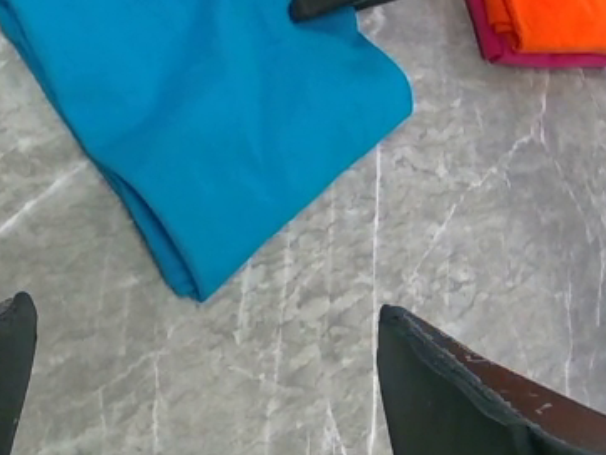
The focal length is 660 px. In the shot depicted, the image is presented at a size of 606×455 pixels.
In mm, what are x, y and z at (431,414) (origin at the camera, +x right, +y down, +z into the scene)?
(21, 31, 111)

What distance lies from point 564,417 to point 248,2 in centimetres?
38.3

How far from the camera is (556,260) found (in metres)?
0.610

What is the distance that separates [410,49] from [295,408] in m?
0.325

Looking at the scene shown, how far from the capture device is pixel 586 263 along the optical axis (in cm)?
64.1

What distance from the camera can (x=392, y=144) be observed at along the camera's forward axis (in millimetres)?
515

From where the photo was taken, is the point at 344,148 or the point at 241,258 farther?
the point at 344,148

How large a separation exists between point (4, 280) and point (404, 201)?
301 millimetres

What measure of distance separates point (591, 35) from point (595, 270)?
0.224m

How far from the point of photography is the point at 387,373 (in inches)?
5.52

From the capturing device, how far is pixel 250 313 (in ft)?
1.279

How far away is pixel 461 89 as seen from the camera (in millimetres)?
595

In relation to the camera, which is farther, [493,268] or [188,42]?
[493,268]

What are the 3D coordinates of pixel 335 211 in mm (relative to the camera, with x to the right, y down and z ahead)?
(22, -11, 457)

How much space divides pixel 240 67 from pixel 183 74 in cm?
3.8

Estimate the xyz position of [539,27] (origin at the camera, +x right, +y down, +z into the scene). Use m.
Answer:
(0.213, -0.182, 0.622)

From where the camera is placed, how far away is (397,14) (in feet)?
1.863

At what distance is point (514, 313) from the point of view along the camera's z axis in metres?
0.551

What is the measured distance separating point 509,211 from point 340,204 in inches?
7.72

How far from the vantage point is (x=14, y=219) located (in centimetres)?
31.6

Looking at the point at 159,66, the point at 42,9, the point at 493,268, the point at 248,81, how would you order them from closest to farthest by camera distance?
1. the point at 42,9
2. the point at 159,66
3. the point at 248,81
4. the point at 493,268

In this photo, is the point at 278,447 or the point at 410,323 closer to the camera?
the point at 410,323

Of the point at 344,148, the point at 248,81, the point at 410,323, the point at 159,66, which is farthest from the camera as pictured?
the point at 344,148
